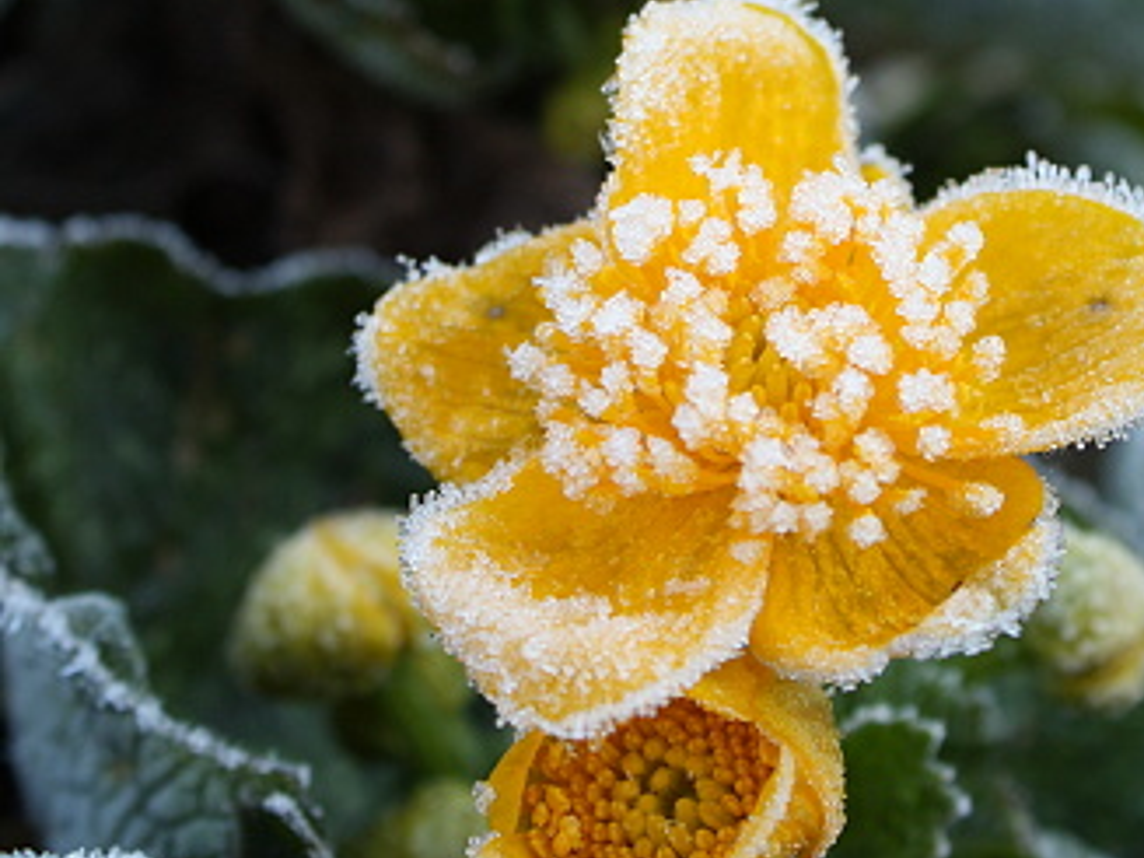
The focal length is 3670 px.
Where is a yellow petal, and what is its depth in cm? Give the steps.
Position in the image: (578, 593)
Opposite edges: (407, 572), (750, 614)
Size in the image = √((750 - 407)² + (614 - 572)²) = 346 px
Actual size ≈ 1.3 cm
Distance from the camera = focal length × actual size / size in the image = 3670 × 1.3 / 346 = 13.8 cm
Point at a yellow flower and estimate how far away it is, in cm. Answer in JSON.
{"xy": [767, 390], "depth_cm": 14.5}
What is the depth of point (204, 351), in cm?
19.3
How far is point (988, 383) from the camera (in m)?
0.15
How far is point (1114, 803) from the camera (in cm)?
18.7
